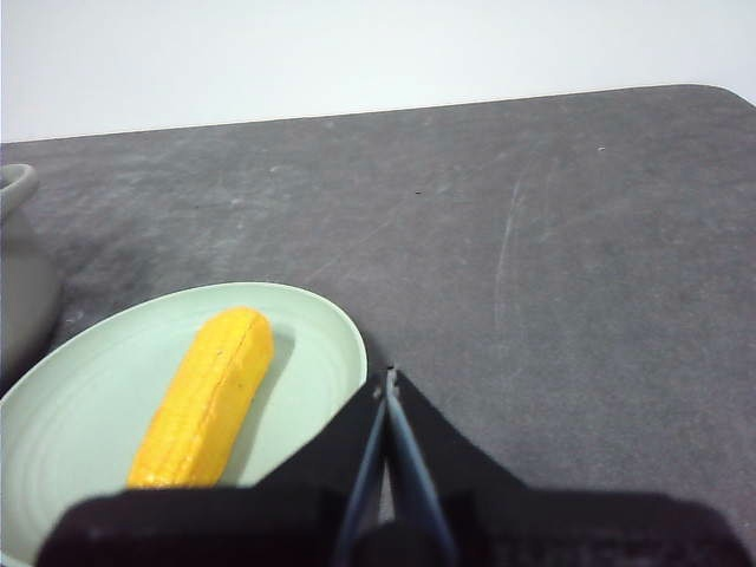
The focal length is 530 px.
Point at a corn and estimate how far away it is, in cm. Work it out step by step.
Location: (207, 397)
Edge pixels: (169, 387), (242, 422)
Apparent span = √((242 - 169)² + (422 - 387)²) = 81 px
True span ≈ 3.9 cm
Distance from the camera = focal length · true span / apparent span = 530 · 3.9 / 81 = 25.5 cm
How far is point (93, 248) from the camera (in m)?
0.483
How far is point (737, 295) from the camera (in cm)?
32.4
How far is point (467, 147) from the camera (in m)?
0.590
